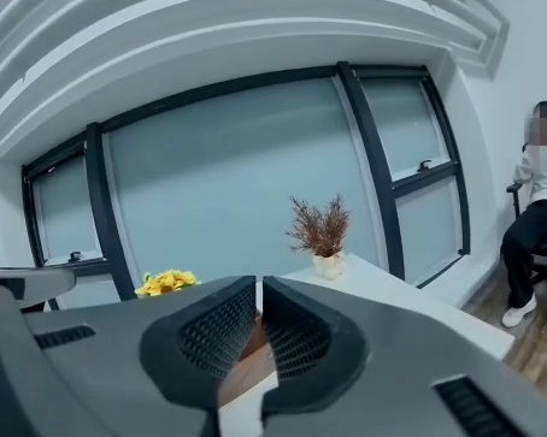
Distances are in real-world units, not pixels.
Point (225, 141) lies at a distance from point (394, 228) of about 115.1 centimeters.
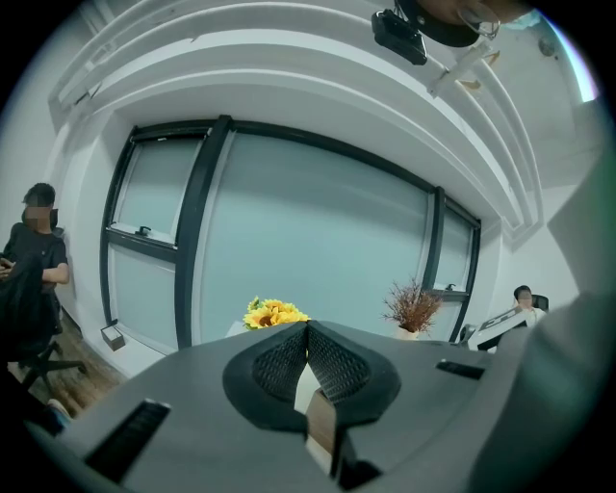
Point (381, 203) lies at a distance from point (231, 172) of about 98.5 centimeters.
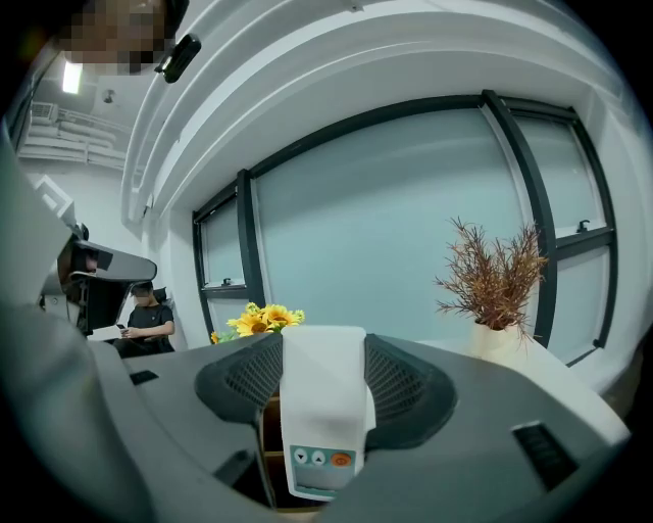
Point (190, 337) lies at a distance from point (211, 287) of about 61.9 centimeters.
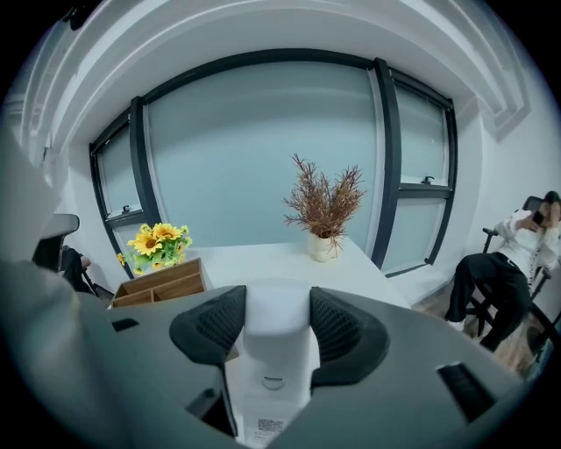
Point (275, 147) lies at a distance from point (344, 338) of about 79.8 centimeters.
